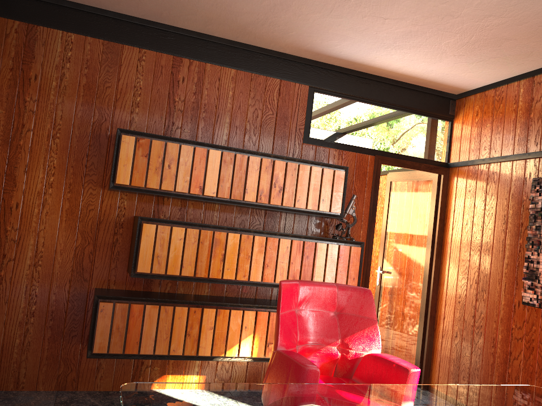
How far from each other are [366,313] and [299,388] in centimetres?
94

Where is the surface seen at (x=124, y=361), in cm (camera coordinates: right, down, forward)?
(-101, 109, 346)

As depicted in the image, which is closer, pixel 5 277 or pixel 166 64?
pixel 5 277

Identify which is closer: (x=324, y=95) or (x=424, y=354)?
(x=324, y=95)

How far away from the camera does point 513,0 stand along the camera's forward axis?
8.73 feet

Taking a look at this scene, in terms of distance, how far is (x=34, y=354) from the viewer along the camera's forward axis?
3275 millimetres

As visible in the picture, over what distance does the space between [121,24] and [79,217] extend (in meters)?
1.37

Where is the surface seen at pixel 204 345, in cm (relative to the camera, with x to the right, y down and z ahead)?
(-44, 94, 332)

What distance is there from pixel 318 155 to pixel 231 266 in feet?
3.86

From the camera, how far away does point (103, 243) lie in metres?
3.42

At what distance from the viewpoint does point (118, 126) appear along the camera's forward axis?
3.46m

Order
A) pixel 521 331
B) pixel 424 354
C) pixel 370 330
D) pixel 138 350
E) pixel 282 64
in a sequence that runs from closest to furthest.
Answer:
1. pixel 370 330
2. pixel 138 350
3. pixel 521 331
4. pixel 282 64
5. pixel 424 354

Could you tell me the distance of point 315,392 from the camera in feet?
6.12

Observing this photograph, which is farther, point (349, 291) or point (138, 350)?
point (138, 350)

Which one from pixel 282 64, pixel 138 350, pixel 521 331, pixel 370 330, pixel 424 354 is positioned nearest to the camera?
pixel 370 330

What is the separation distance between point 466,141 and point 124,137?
9.12 feet

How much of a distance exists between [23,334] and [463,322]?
3.22m

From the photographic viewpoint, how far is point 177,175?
3279 mm

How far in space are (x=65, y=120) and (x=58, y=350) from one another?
1531 mm

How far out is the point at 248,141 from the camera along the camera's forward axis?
149 inches

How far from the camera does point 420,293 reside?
175 inches

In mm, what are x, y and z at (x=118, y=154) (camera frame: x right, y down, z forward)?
(-967, -307, 3184)

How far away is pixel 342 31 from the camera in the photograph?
3.33 meters
